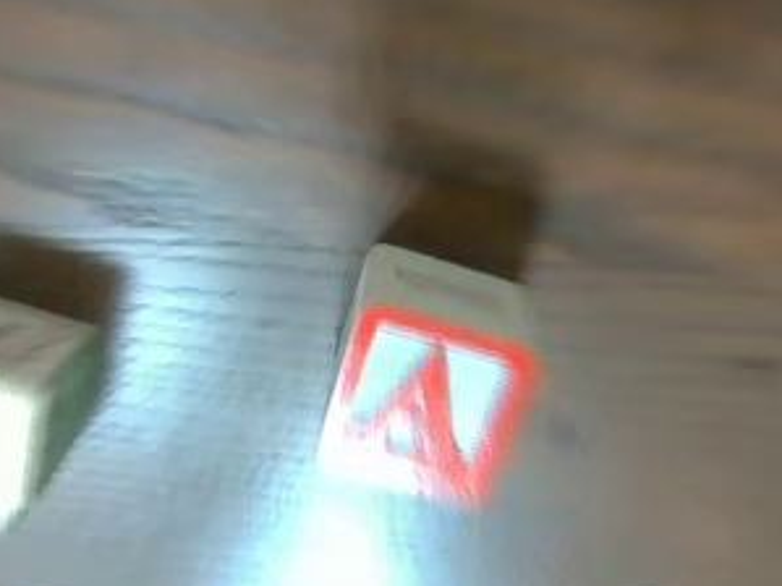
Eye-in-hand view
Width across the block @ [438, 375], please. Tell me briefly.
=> Looks like 0.030 metres.
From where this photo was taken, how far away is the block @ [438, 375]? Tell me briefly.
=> Maybe 0.133 metres.
